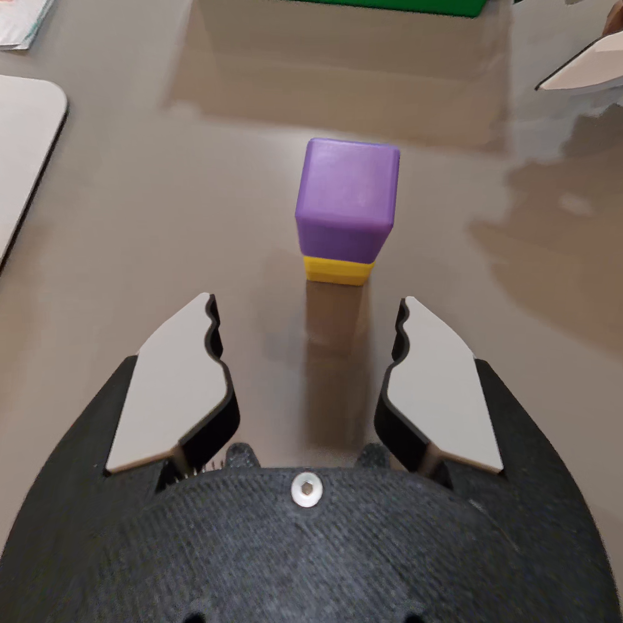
Input: Does pixel (496, 335) appear closer to the camera than pixel (313, 183) in this picture?
Output: No
Input: closer one? pixel (542, 115) / pixel (486, 426)
Output: pixel (486, 426)
Input: What's the range from the camera to pixel (145, 310) (cm)? Digits only.
Output: 18.9
Input: Can you see whether pixel (360, 180) or pixel (547, 388) is farther from the camera?
Output: pixel (547, 388)
